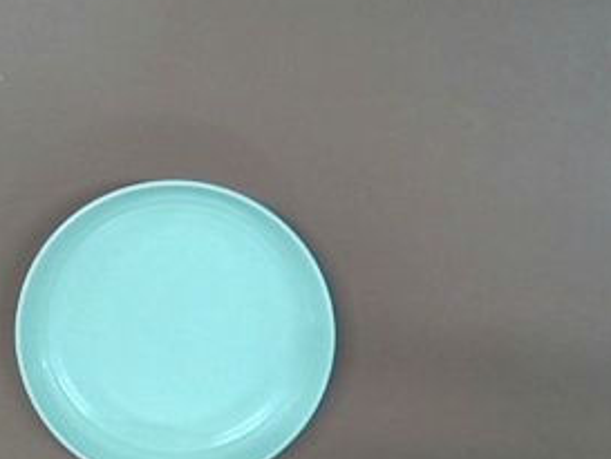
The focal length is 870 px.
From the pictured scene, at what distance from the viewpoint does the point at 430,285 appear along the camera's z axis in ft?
1.873

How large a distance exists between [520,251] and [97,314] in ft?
0.902

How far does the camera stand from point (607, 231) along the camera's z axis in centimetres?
57.8

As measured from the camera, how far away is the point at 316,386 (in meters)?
0.550

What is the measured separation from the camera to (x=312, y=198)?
0.555 m

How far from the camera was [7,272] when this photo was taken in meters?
0.540

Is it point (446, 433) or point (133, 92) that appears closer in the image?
point (133, 92)

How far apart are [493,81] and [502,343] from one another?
0.552 feet

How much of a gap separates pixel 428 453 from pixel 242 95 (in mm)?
267

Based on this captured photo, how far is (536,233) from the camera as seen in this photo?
1.882ft

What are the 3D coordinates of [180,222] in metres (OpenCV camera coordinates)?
(-0.079, -0.004, 0.539)

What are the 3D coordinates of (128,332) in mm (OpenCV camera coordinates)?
(-114, 67, 549)

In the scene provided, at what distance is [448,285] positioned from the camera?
1.877ft

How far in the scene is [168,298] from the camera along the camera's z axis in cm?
54.8

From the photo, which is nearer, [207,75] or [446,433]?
[207,75]

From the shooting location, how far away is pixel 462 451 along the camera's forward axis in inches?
23.15

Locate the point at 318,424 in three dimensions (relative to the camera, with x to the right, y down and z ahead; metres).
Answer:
(0.008, 0.130, 0.575)

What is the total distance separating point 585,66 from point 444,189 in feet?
0.372

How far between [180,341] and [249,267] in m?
0.066

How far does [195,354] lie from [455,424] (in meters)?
0.180

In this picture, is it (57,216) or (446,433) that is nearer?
(57,216)
